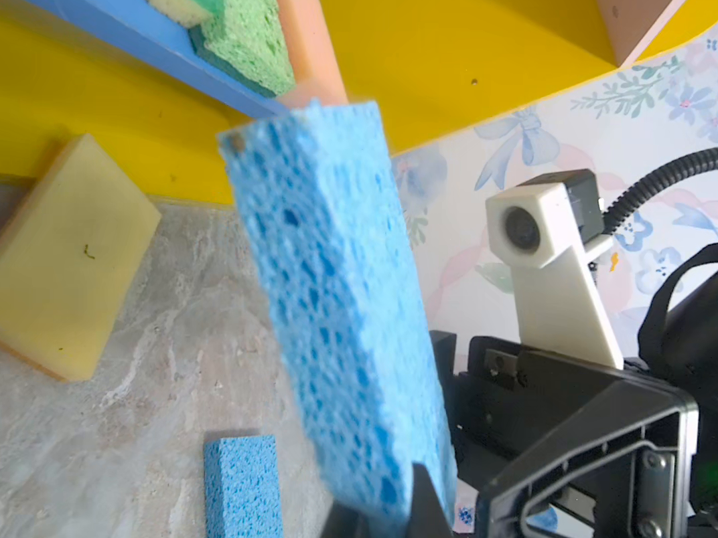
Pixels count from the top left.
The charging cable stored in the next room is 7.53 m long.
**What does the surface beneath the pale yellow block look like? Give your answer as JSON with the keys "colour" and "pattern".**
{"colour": "grey", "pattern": "marbled"}

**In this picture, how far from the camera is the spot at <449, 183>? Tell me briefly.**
0.779 m.

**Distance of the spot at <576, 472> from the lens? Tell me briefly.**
I'd estimate 0.153 m.

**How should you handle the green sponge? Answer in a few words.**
Grip gently; it squashes easily.

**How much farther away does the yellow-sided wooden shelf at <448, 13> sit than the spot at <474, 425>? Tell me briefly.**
0.178 m, approximately.

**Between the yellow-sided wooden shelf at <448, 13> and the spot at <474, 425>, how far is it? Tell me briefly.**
I'd say 0.358 m.

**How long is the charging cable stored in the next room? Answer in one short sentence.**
The charging cable is 7.53 m long.

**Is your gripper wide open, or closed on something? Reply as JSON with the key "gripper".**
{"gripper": "closed on something"}

